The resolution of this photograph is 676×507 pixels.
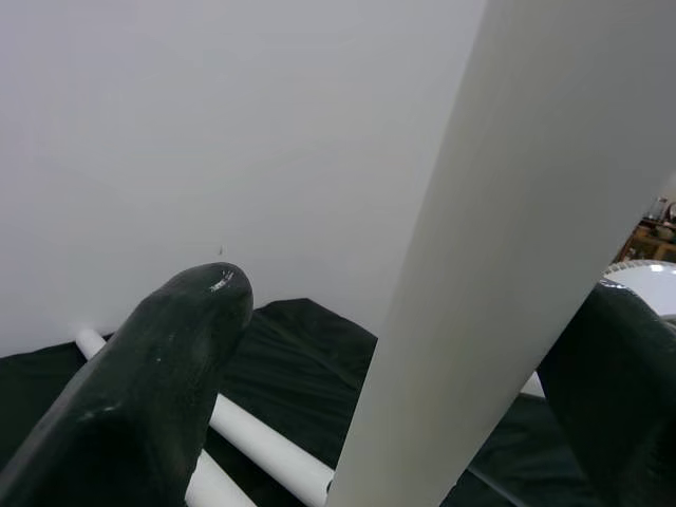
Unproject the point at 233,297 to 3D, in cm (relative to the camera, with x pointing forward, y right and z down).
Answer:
(8.1, -2.0, 0.8)

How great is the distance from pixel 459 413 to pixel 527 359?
0.016 m

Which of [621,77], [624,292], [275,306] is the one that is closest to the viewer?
[621,77]

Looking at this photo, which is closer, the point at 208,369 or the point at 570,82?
the point at 570,82

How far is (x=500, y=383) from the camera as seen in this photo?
74 mm

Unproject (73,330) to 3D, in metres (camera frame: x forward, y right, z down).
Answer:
(0.544, -0.344, 0.098)

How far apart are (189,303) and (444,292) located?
0.041 m

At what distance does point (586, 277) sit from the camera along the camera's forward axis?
0.065 m

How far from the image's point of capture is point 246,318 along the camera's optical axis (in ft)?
0.297

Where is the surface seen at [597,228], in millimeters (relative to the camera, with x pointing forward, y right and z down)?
(60, 36, -4)

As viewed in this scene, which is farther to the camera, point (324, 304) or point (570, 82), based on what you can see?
point (324, 304)

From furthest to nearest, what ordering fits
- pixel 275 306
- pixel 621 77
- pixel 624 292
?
pixel 275 306 > pixel 624 292 > pixel 621 77

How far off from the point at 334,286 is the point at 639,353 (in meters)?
0.771

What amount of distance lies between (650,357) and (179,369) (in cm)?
6.8

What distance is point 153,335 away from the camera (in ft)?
0.207

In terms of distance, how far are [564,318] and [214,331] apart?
2.28 inches

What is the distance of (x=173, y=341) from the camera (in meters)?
0.064

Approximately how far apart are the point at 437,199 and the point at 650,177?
0.028m

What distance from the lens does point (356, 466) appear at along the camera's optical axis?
0.313ft

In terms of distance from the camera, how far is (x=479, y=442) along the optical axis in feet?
0.278

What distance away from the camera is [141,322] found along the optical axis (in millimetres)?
66

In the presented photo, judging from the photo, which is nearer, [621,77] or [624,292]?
[621,77]

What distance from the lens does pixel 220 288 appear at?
78mm
